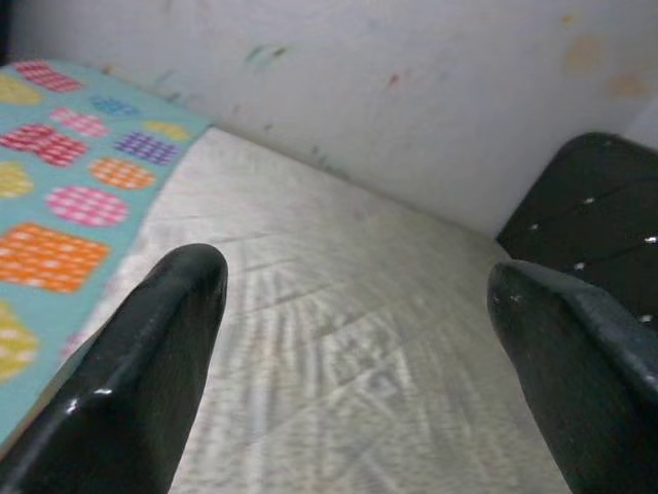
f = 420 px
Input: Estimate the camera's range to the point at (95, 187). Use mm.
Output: Roughly 830 millimetres.
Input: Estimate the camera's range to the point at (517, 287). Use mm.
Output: Roughly 90 millimetres.
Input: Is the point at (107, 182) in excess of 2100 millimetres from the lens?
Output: No.
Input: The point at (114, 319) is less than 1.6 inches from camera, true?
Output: No.
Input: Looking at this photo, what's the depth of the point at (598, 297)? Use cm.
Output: Roughly 7.5 centimetres.
